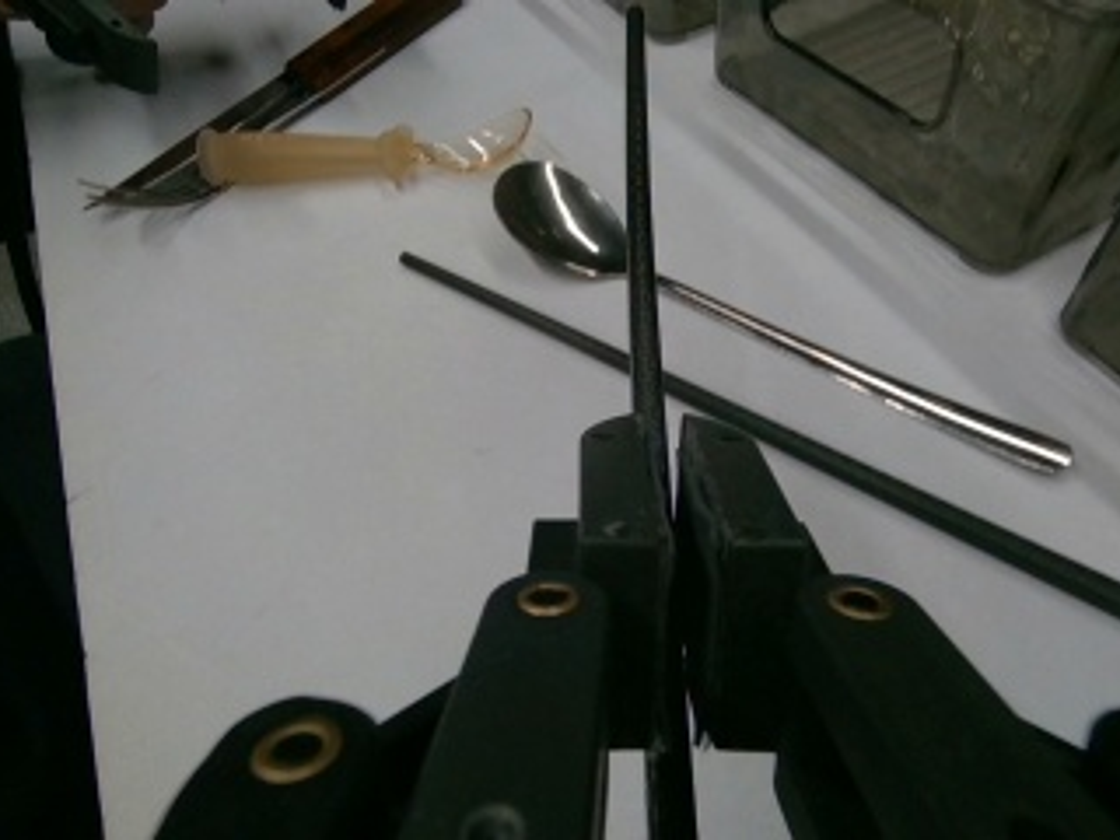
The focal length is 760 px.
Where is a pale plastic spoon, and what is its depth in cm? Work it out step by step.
Position in the image: (243, 155)
Edge pixels: (201, 162), (522, 141)
Span in pixels = sqrt((522 - 201)^2 + (162 - 141)^2) = 322 px
True span ≈ 11.9 cm
Depth = focal length * true span / span in pixels = 760 * 11.9 / 322 = 28.1 cm
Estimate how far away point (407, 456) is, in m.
0.208
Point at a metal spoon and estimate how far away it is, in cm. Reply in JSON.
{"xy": [554, 215], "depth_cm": 23.8}
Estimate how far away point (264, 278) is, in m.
0.260
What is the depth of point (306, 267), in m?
0.261
